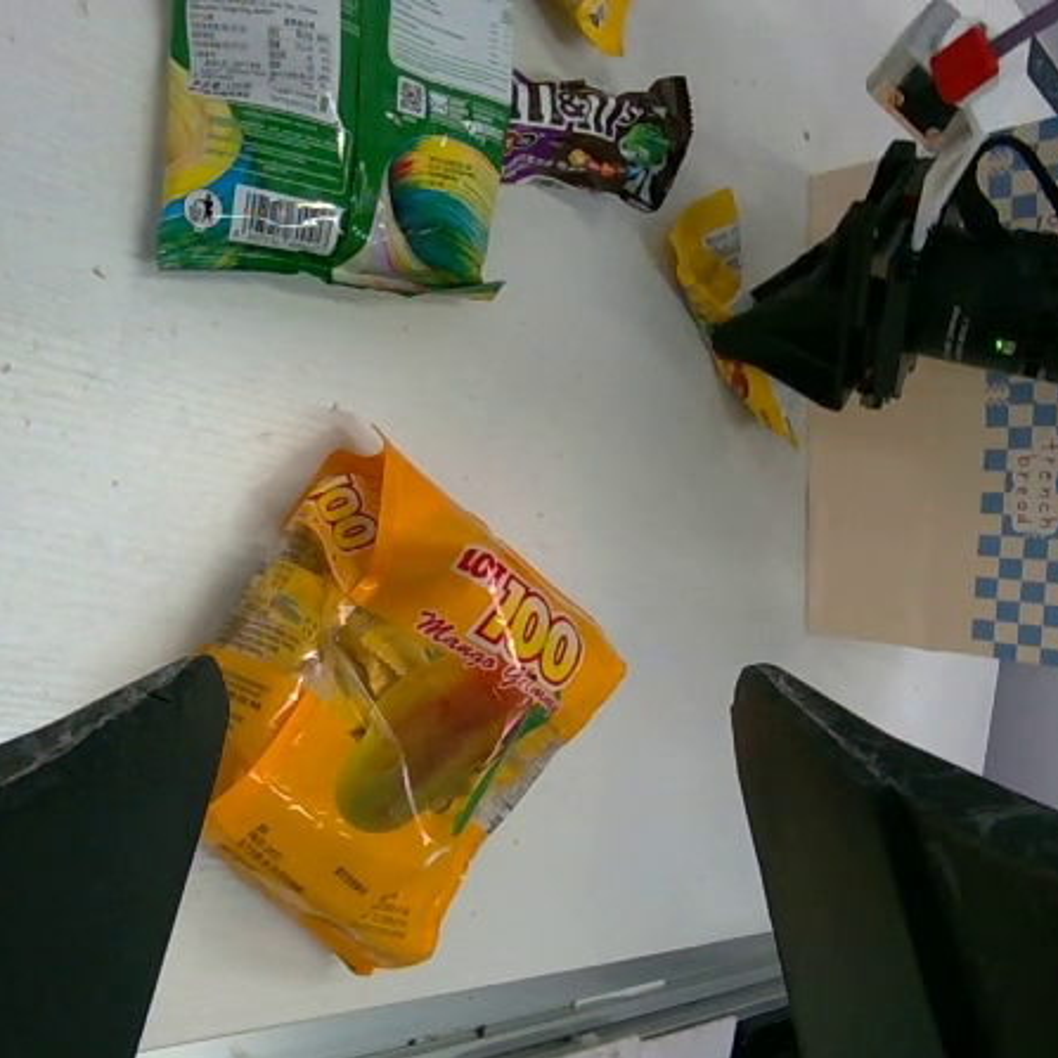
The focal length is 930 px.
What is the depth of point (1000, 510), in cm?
49.4
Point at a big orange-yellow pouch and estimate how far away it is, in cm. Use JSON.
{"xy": [408, 668], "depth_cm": 32.7}
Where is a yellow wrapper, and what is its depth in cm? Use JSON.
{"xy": [706, 235], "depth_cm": 47.8}
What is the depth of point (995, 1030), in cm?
6.9
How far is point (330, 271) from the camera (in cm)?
33.1
